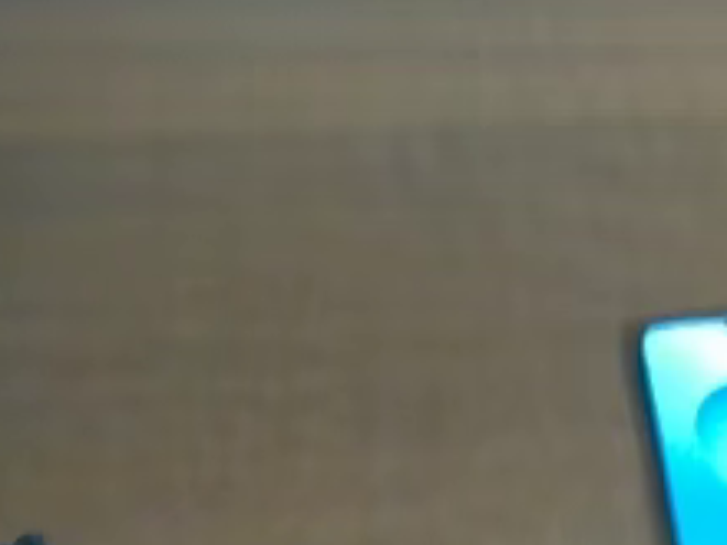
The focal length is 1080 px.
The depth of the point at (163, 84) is 20.1 inches.
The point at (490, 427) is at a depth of 16.5 inches.
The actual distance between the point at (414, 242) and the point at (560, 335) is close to 2.9 inches.
